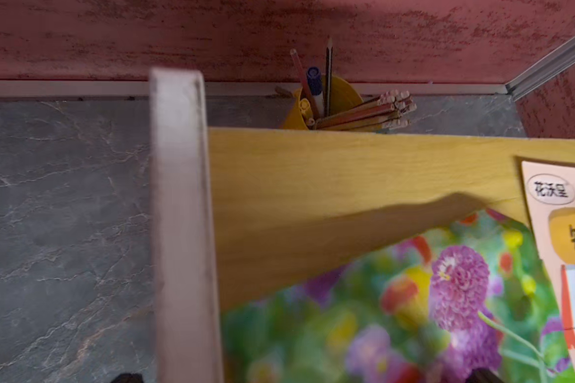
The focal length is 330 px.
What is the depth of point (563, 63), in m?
0.649
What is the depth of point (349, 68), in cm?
55.4
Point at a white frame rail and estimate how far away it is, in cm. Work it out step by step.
Position in the image: (181, 237)
Edge pixels: (156, 284), (218, 281)
Span in the image = sqrt((218 - 156)**2 + (284 - 281)**2) = 62 px
Physical span ~ 1.2 cm
Depth = focal length * physical span / span in the image = 330 * 1.2 / 62 = 6.4 cm
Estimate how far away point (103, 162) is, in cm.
40.1
